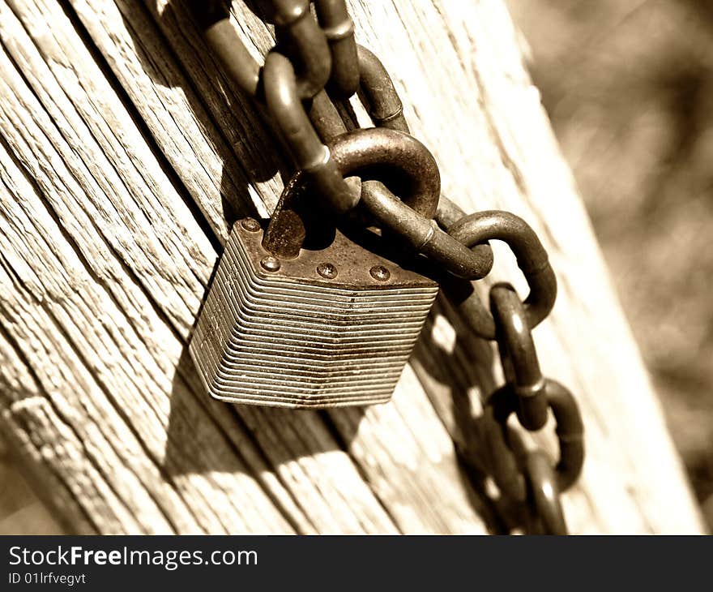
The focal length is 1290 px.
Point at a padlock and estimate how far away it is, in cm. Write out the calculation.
Position in the image: (313, 302)
Endpoints: (231, 400), (433, 164)
Size in pixels = √((433 − 231)² + (400 − 164)²) = 311 px
Actual size ≈ 6.2 cm
Depth = focal length × actual size / size in pixels = 1290 × 6.2 / 311 = 25.7 cm
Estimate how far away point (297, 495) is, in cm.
29.9
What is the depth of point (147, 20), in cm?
24.2
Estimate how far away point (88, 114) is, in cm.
24.7
